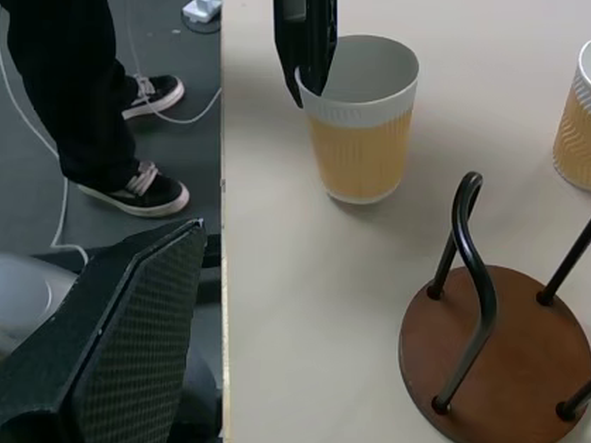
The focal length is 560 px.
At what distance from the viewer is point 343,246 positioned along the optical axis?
0.35 meters

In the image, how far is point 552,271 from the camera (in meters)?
0.34

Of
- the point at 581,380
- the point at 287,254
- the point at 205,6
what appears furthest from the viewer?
the point at 205,6

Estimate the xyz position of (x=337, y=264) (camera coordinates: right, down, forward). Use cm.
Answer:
(2.7, 2.6, 34.7)

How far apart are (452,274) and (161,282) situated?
0.27m

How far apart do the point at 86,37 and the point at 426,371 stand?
3.014 feet

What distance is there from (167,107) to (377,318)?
4.277 feet

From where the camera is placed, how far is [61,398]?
6.1 centimetres

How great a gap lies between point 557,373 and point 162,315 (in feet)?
0.89

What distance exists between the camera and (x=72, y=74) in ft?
3.39

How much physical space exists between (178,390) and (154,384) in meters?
0.01

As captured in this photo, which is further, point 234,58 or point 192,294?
point 234,58

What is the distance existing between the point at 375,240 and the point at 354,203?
3.1 centimetres

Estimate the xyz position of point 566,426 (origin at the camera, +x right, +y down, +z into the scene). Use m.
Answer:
(0.137, 0.104, 0.279)

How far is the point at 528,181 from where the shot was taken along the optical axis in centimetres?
37.8

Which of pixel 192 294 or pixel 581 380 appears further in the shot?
pixel 581 380

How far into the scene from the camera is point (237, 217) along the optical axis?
0.37m

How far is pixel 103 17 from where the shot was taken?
3.322 ft

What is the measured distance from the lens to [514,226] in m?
0.36

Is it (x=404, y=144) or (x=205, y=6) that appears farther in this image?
(x=205, y=6)

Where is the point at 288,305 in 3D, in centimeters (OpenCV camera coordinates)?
(-0.3, 4.9, 33.3)

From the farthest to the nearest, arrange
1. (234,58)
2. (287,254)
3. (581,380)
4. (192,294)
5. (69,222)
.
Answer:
(69,222)
(234,58)
(287,254)
(581,380)
(192,294)

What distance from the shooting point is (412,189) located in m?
0.38
